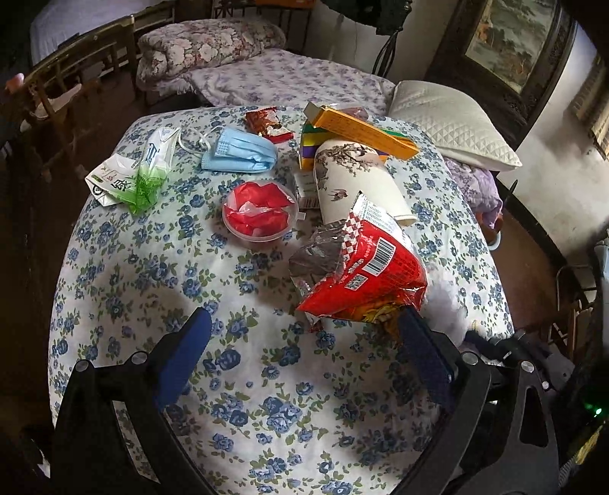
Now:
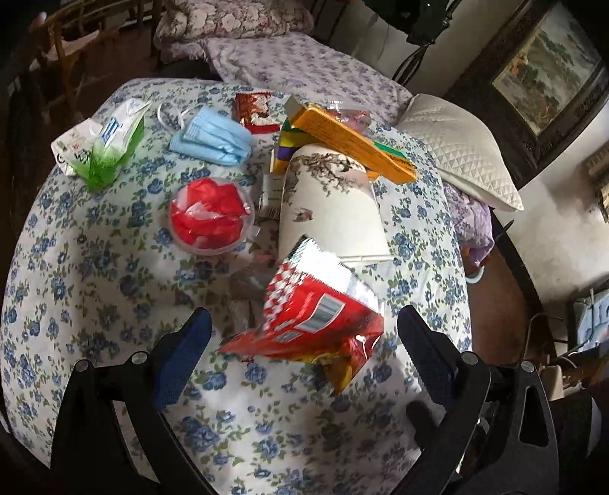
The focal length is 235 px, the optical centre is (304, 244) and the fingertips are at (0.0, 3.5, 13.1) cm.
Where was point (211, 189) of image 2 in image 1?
[253, 191]
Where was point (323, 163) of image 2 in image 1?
[343, 152]
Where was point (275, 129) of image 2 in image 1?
[289, 137]
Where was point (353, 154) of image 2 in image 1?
[365, 141]
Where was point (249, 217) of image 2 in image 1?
[293, 207]
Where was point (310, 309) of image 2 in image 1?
[372, 251]
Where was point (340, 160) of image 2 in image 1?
[356, 147]
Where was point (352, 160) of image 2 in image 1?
[365, 146]
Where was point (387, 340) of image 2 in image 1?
[428, 294]
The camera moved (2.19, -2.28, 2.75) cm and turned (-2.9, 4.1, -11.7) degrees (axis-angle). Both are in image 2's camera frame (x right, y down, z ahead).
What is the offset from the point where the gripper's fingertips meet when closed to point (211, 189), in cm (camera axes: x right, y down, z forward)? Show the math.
Same point in image 1: (253, 191)
Lens distortion: too large to triangulate
Depth ≈ 14.7 cm
Right of the camera ≈ -6.3 cm
Down from the camera ≈ -3.7 cm
From the fingertips = (right, down, depth) − fingertips = (-6.3, -3.7, 14.7) − (0.0, 3.5, 13.1) = (-6.3, -7.2, 1.6) cm
Would closing now pinch that exact spot? no
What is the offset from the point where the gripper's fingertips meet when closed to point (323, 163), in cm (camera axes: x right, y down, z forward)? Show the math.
Same point in image 1: (343, 152)
Lens distortion: too large to triangulate
Depth ≈ 14.9 cm
Right of the camera ≈ 1.2 cm
Down from the camera ≈ -5.4 cm
From the fingertips = (right, down, depth) − fingertips = (1.2, -5.4, 14.9) − (0.0, 3.5, 13.1) = (1.2, -8.9, 1.8) cm
Would closing now pinch that exact spot? no
